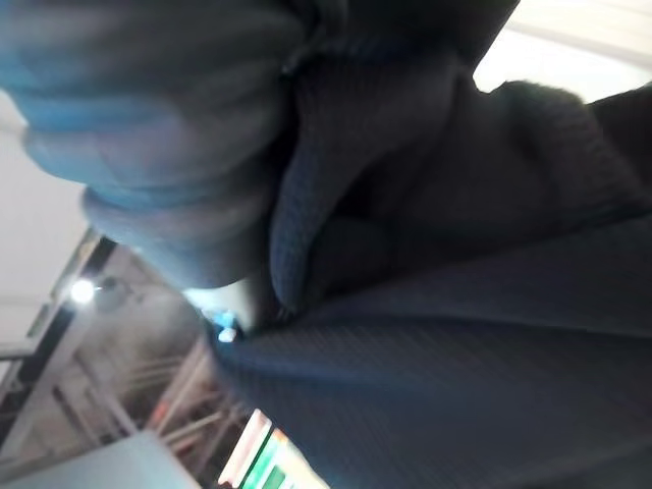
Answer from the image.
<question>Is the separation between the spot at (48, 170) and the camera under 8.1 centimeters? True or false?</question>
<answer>True.</answer>
